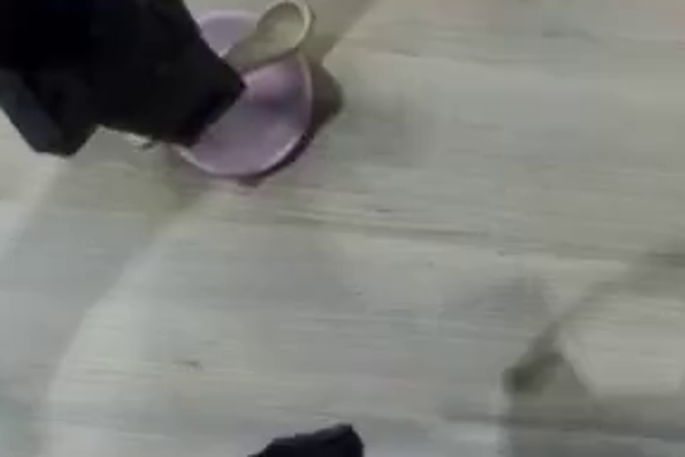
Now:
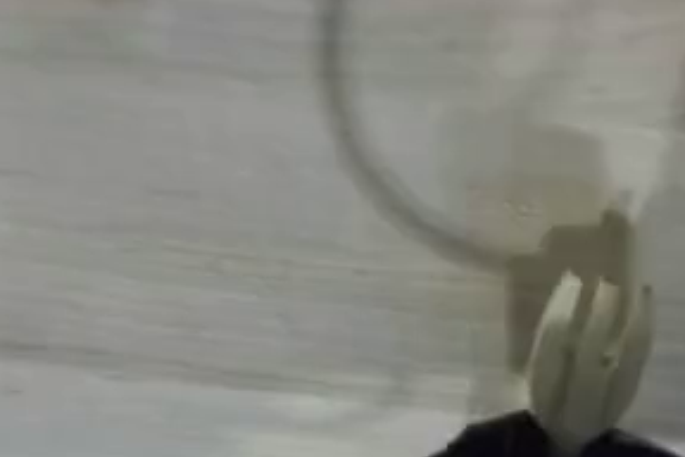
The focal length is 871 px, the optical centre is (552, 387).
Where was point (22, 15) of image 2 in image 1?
[506, 46]
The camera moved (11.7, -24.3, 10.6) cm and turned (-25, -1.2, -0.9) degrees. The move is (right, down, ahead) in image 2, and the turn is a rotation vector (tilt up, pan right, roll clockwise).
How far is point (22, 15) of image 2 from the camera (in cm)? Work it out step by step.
Same point in image 1: (506, 46)
Lens distortion: small
With the camera's turn undone = (506, 46) rotated by (25, 1.2, 0.9) degrees = (523, -527)
Parallax in y = -527 - 15 = -542 px
Pixels from centre = -527 - 387 = -914 px
Depth = (focal length * move down - pixels from centre * move ahead) / parallax = (871 * (-24.3) - (-914) * 10.6) / (-542) = (-21165.3 - (-9688.4)) / (-542) = -11476.9 / (-542) = 21.2 cm
